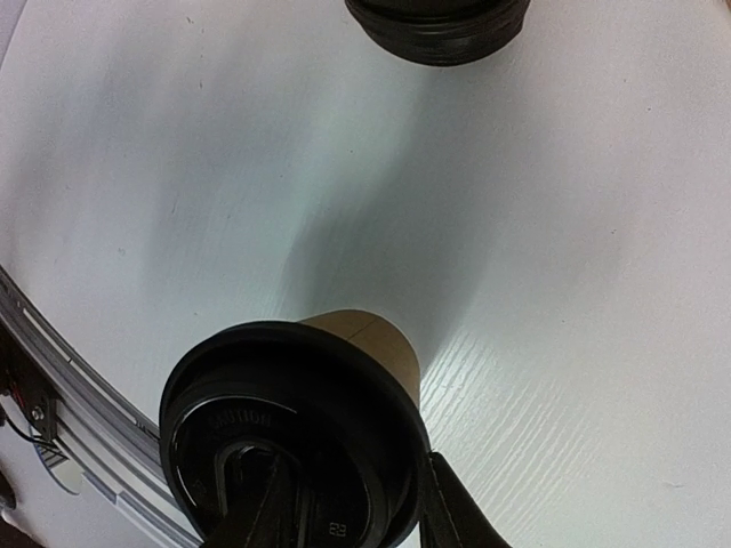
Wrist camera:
What is the forward (approach-axis) distance from the jaw tips to the round black lid at pixel x=264, y=400? 0.7 cm
Need the left-right offset of the round black lid at pixel x=264, y=400 wrt the fingertips. 2.2 cm to the left
Vertical offset of the round black lid at pixel x=264, y=400 w.r.t. gripper axis, end-effector frame. 2.1 cm up
